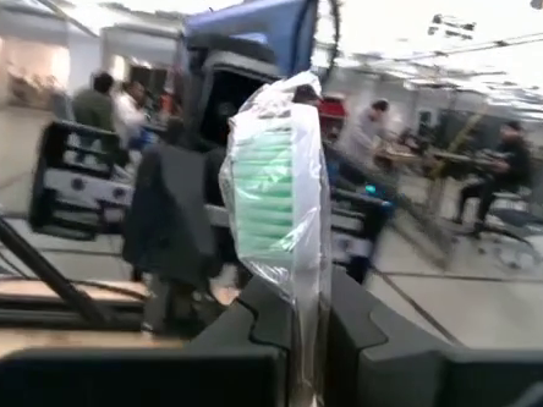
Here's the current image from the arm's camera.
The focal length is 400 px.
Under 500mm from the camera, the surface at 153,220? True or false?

true

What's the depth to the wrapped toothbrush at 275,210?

Approximately 73mm.

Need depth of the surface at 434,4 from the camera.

About 4744mm from the camera.

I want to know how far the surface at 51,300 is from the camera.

Estimated at 671mm.

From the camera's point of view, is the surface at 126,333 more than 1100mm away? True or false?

false

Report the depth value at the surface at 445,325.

2741mm from the camera.

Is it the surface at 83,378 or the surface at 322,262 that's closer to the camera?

The closer one is the surface at 83,378.

